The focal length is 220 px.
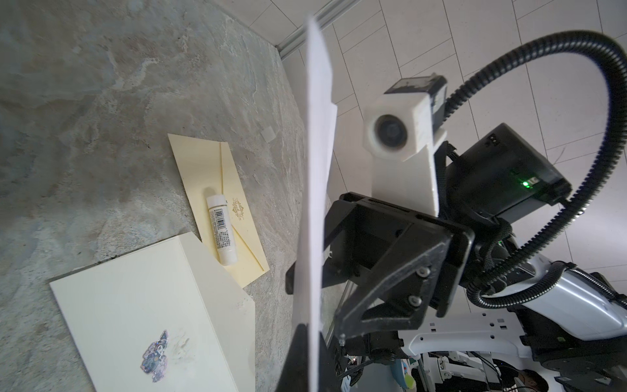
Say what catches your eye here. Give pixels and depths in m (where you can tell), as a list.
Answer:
- ribbed black cable (559, 38)
- green light (526, 184): 0.158 m

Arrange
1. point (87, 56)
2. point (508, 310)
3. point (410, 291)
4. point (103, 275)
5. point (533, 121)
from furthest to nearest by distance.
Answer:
point (533, 121), point (508, 310), point (87, 56), point (103, 275), point (410, 291)

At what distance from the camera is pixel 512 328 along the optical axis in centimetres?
34.8

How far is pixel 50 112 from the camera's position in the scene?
0.20 metres

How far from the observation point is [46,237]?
17.8 cm

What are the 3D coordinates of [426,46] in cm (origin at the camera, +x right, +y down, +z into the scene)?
(33.3, -40.8, 59.1)

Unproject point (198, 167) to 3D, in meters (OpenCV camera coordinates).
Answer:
(-0.152, -0.055, 0.317)

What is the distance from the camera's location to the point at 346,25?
2.141 ft

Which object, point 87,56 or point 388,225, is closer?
point 388,225

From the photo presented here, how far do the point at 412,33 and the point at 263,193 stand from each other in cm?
58.6

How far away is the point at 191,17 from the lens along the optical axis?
0.39 m

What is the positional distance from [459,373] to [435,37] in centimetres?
138.0

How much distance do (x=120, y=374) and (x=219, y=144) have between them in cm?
29.5

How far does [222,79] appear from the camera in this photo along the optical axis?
0.42 metres

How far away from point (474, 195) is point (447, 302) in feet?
0.29

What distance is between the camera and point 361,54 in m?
0.66

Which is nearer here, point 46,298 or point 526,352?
point 46,298

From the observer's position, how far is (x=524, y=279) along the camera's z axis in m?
0.25
